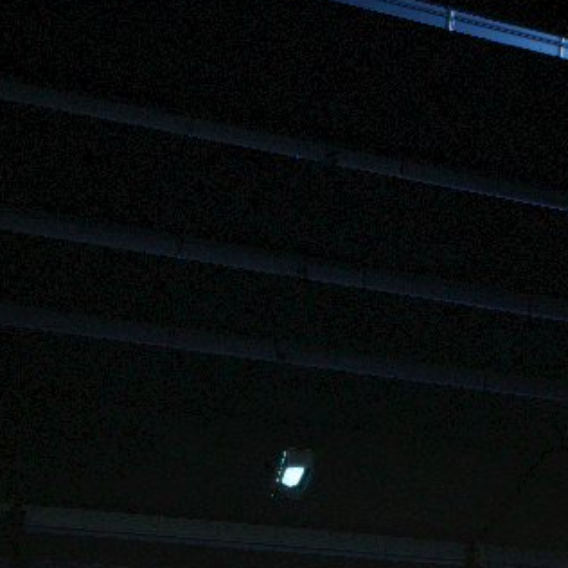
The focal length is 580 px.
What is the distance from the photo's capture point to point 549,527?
7.16 meters

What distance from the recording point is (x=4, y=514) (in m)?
6.68

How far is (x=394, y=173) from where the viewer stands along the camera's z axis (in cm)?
428

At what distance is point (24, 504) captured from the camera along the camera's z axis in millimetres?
6655

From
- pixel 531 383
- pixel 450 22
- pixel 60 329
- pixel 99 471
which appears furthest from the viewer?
pixel 99 471

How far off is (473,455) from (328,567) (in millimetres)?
2594

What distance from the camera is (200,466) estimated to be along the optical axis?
249 inches

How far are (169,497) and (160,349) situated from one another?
2.50 m

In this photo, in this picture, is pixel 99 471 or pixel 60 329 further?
pixel 99 471

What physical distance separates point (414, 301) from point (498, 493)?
344 centimetres

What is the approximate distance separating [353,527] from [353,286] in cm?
390

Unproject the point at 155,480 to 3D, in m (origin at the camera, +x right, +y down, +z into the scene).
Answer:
(-1.49, 2.32, 6.45)

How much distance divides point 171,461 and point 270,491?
1252mm

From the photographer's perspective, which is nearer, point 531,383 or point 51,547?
point 531,383

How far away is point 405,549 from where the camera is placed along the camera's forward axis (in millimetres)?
7233

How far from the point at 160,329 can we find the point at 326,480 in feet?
9.33

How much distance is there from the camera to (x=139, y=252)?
4582 millimetres

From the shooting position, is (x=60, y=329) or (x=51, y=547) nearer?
(x=60, y=329)

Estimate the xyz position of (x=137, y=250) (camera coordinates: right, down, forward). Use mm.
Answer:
(-1122, -212, 4577)

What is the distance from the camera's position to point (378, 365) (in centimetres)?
534

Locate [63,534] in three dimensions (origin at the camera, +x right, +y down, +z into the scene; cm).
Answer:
(-268, 308, 667)

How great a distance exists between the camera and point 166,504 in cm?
671

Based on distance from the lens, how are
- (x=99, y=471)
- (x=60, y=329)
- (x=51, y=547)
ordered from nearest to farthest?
(x=60, y=329), (x=99, y=471), (x=51, y=547)
